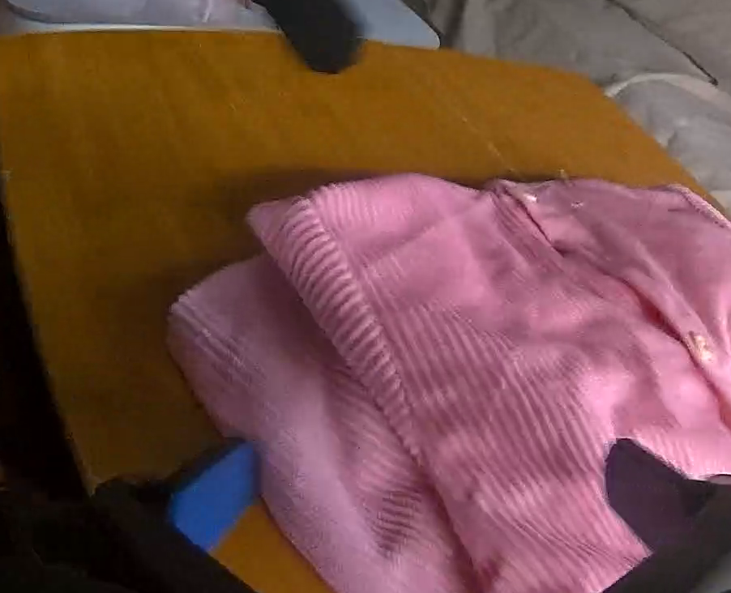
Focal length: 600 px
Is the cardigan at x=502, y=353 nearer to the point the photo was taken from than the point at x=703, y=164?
Yep
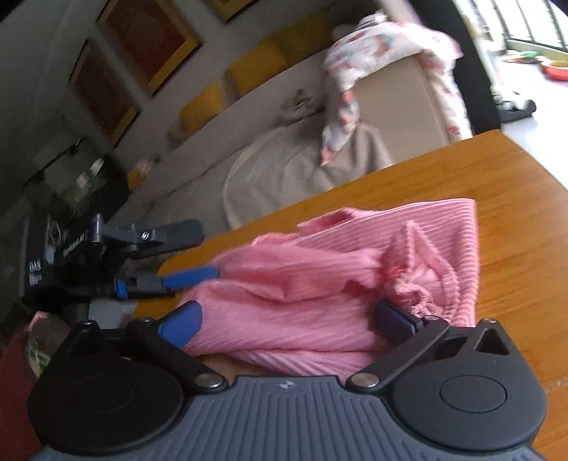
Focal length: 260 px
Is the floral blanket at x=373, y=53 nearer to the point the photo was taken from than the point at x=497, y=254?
Nope
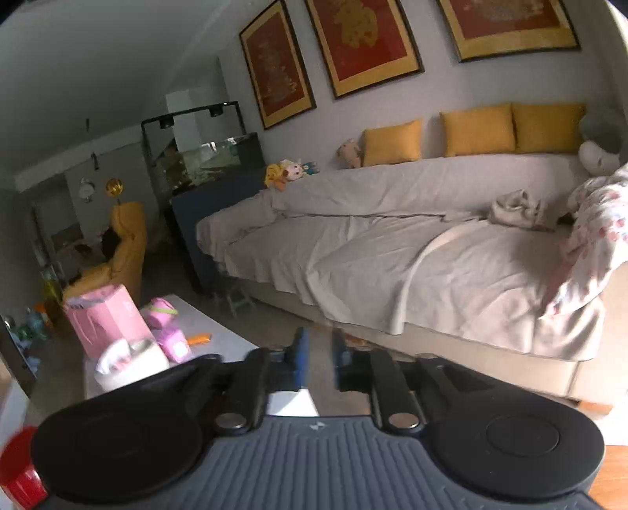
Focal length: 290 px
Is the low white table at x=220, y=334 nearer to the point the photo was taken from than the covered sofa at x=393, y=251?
Yep
